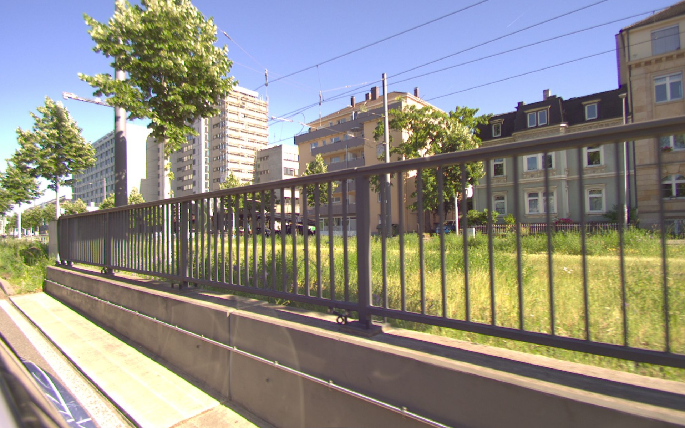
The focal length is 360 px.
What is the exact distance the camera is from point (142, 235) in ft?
15.0

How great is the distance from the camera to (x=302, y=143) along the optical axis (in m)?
54.4

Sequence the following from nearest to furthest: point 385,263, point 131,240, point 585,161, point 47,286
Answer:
point 131,240 → point 385,263 → point 47,286 → point 585,161

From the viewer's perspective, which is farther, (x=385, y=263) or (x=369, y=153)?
(x=369, y=153)

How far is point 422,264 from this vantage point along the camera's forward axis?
7.40 metres

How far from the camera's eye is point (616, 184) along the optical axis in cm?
2898

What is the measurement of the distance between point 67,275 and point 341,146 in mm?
42312

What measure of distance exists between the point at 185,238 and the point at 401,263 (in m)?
3.83

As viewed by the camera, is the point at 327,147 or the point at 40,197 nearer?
the point at 40,197

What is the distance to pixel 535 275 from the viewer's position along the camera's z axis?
515cm

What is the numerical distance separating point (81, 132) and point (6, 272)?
7.49m

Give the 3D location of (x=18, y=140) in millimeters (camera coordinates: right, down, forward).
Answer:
(-11377, -2503, 12718)

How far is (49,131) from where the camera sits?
13.4 metres

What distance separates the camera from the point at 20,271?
8621 millimetres

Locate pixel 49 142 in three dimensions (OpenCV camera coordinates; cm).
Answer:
(-1087, -259, 1343)

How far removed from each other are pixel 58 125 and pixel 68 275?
10768 millimetres

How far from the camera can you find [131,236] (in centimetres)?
482

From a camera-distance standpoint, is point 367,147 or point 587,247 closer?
point 587,247

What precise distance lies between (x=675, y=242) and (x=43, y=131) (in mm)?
22065

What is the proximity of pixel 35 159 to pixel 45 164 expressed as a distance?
37cm

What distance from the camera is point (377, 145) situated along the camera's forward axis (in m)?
43.3

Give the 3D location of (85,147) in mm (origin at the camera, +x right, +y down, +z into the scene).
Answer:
(-10350, -2593, 14611)

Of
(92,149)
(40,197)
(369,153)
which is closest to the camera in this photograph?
(92,149)
